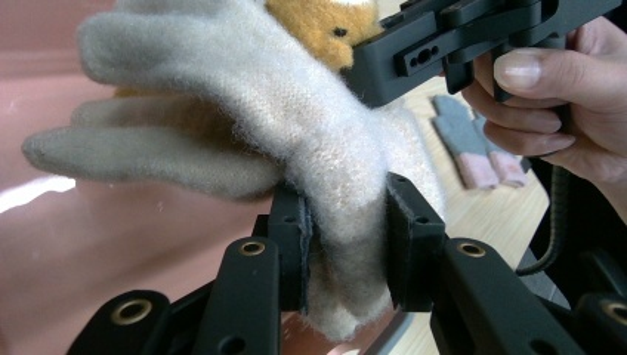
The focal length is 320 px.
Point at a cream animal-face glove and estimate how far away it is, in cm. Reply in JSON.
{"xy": [210, 51], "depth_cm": 7.9}
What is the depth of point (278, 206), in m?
0.081
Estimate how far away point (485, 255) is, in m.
0.067
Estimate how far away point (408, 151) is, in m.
0.115
